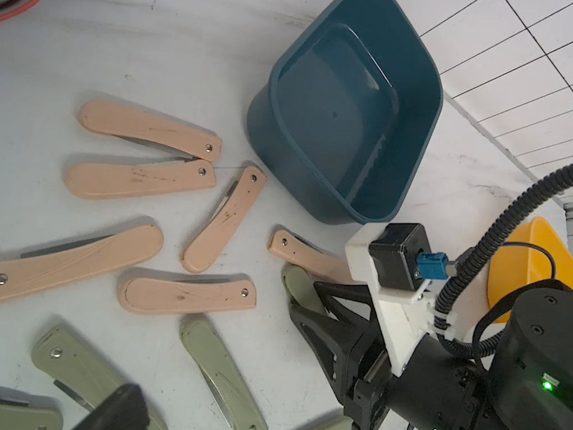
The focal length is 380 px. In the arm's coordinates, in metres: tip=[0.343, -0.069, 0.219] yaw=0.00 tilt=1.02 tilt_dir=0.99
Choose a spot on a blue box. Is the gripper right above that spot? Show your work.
Blue box: pixel (270, 151)
Going straight down, the gripper lands at: (106, 354)
Offset right in the picture ≈ 0.092 m
Offset up in the picture ≈ 0.144 m
Picture right, in the arm's axes = (cos(yaw), sin(yaw)) = (cos(0.00), sin(0.00)) = (1.000, 0.000)
Picture up, in the arm's axes = (-sin(yaw), cos(yaw)) = (0.000, 1.000)
Move = offset right × picture right + offset up × picture up = 0.092 × (1.000, 0.000) + 0.144 × (0.000, 1.000) = (0.092, 0.144) m
Goal = tip + move = (0.343, -0.069) + (0.092, 0.144) = (0.435, 0.075) m
Distance to move = √(0.092² + 0.144²) = 0.171 m
Lined up (within 0.02 m)? 0.171 ≥ 0.02, so no
